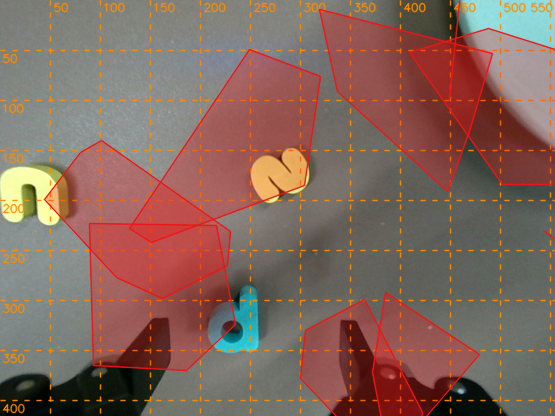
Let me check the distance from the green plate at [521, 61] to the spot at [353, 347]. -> Just about 133 millimetres.
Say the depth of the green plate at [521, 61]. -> It's roughly 136 millimetres from the lens.
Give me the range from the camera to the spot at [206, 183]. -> The spot at [206, 183] sits about 149 millimetres away.
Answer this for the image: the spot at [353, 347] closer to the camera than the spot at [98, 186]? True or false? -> true
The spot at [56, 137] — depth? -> Roughly 142 millimetres.
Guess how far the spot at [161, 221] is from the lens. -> Looks like 152 millimetres.
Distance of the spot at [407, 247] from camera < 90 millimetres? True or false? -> false
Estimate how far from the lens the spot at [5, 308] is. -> I'd estimate 158 millimetres.
